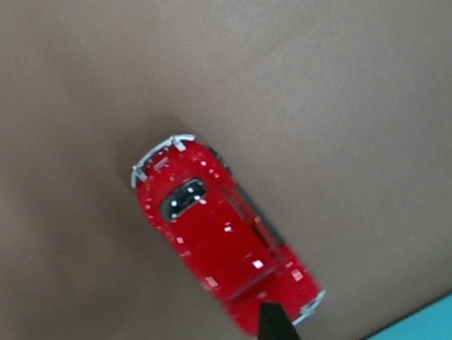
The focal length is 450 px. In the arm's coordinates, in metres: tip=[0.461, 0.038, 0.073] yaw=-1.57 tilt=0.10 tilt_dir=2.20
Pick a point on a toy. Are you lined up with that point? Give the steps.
Toy: pixel (192, 200)
Where the gripper would land: (150, 236)
Error right in the picture ≈ 0.022 m
Error up in the picture ≈ 0.029 m
Picture right, in the arm's axes = (cos(yaw), sin(yaw)) = (cos(-1.57), sin(-1.57)) = (0.001, -1.000)
Picture up, in the arm's axes = (-sin(yaw), cos(yaw)) = (1.000, 0.001)
Move = error right × picture right + error up × picture up = 0.022 × (0.001, -1.000) + 0.029 × (1.000, 0.001) = (0.029, -0.022) m
Target = tip + move = (0.461, 0.038) + (0.029, -0.022) = (0.490, 0.016) m
Distance to move = √(0.029² + (-0.022)²) = 0.036 m
Lined up (within 0.02 m)? 0.036 ≥ 0.02, so no
